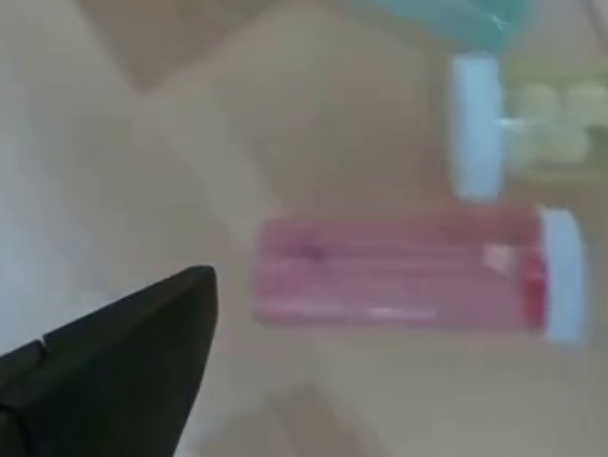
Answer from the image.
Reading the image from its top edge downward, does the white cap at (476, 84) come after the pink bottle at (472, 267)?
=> no
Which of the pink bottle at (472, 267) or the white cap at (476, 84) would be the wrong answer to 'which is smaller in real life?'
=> the pink bottle
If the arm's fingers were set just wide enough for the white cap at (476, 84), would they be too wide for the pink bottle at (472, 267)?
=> no
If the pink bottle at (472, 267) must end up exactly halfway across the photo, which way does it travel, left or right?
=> left
